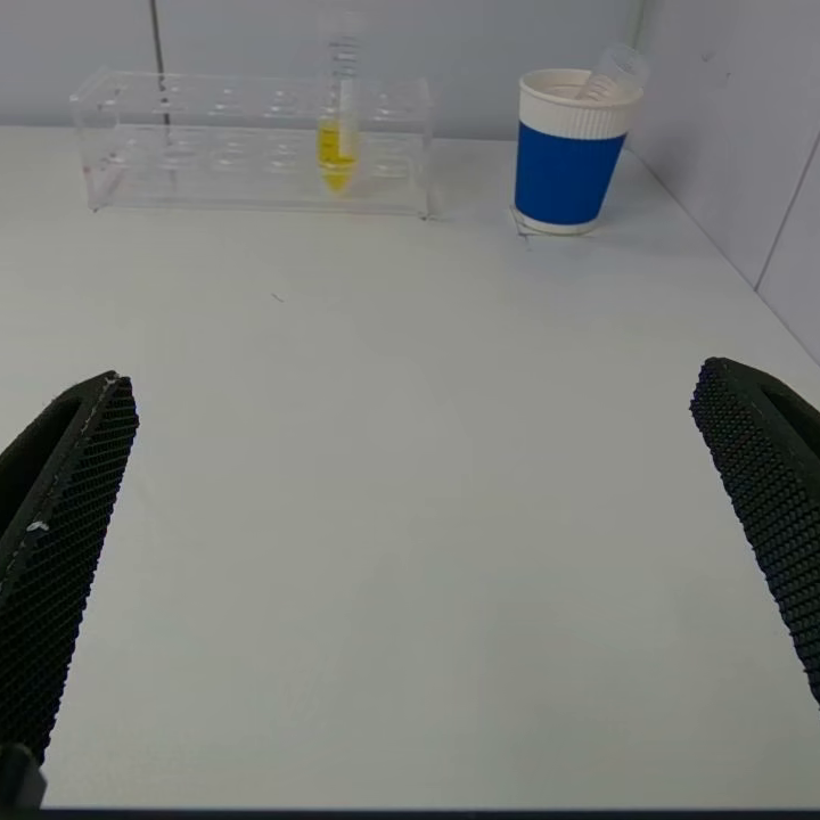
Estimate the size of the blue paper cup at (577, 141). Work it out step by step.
Actual size ≈ 11.2 cm
Endpoints: (572, 233), (581, 69)
Size in the image = √((581 − 572)² + (233 − 69)²) = 164 px
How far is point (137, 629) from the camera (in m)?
0.250
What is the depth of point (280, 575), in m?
0.270
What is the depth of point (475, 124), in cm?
67.1
